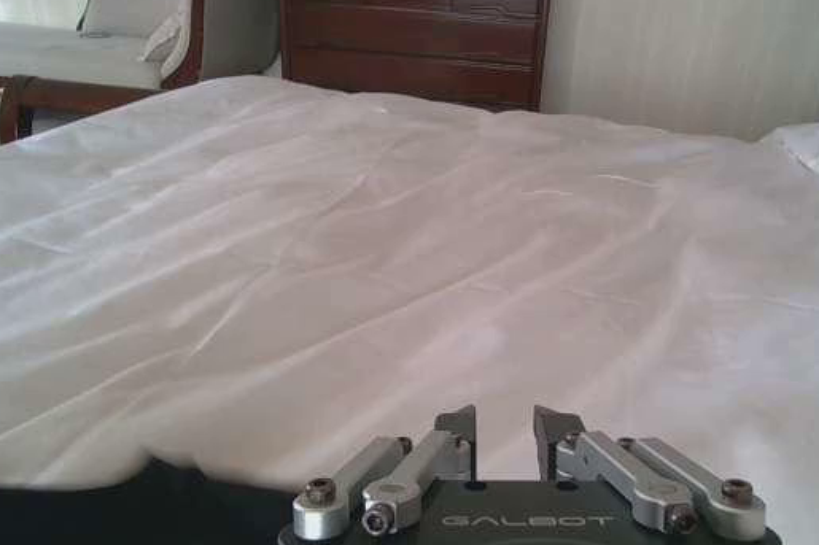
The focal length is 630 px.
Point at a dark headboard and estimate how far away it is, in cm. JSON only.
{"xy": [428, 21], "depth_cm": 256.6}
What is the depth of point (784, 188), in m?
0.869
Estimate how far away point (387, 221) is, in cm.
67.3
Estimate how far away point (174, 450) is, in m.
0.361
